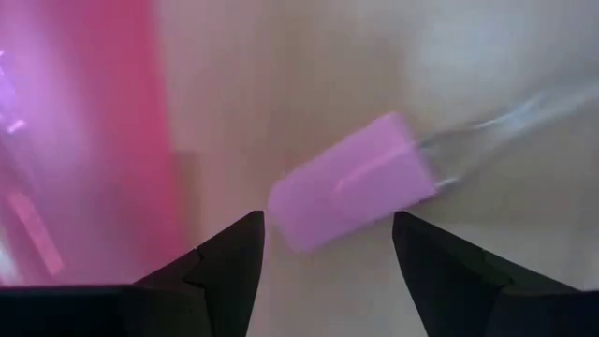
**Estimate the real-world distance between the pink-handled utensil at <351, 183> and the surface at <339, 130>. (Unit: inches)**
0.8 inches

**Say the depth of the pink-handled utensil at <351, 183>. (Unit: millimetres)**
110 millimetres

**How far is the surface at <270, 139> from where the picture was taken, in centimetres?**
11.7 centimetres

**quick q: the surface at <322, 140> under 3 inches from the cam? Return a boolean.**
False

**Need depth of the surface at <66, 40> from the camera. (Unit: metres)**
0.122 metres

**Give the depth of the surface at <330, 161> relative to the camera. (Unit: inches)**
4.4 inches

